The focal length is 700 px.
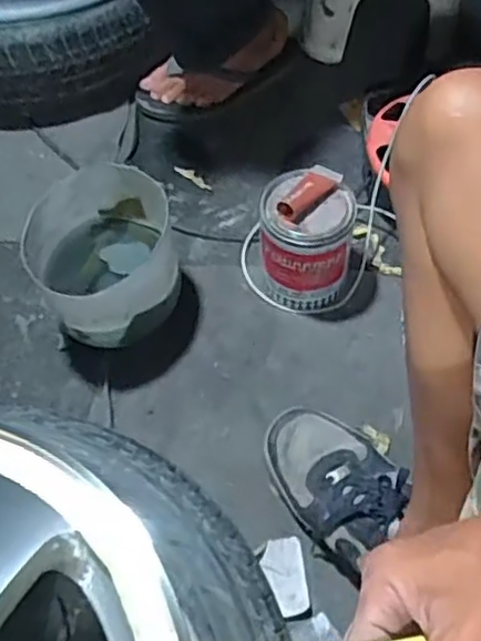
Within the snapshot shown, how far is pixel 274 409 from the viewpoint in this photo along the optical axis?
776 millimetres

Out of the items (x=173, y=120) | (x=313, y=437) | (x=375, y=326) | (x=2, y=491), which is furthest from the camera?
(x=173, y=120)

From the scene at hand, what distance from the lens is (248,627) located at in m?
0.552

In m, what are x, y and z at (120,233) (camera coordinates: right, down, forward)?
(-0.138, -0.103, 0.820)

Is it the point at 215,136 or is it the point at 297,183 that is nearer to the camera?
the point at 297,183

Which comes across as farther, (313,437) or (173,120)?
(173,120)

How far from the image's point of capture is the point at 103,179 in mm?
764

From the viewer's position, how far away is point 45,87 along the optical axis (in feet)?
3.019

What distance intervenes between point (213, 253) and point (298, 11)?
0.421m

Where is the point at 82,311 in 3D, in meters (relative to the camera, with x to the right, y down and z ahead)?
(-0.154, -0.012, 0.709)

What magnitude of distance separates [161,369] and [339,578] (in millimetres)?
290

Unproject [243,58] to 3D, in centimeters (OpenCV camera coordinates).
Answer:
(0.3, -39.3, 101.3)

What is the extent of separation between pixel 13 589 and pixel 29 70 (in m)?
0.681

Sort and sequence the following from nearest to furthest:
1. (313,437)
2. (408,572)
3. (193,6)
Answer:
1. (408,572)
2. (313,437)
3. (193,6)

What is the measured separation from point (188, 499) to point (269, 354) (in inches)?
9.45

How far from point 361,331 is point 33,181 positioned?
0.484 meters

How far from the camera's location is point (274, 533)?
0.719 m

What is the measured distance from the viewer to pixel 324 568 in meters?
0.705

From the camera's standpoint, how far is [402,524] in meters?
0.603

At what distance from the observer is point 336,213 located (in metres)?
0.741

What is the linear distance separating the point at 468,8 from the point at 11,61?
667 millimetres

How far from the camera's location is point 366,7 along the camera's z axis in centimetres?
98.7
